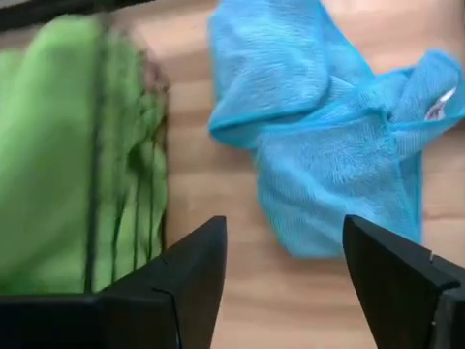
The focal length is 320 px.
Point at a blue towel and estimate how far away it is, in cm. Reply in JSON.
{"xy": [334, 124], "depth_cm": 23.5}
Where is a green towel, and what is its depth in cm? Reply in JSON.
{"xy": [17, 169], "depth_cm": 17.8}
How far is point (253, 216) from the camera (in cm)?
26.6
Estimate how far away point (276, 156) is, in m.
0.231
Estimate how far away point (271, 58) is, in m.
0.254
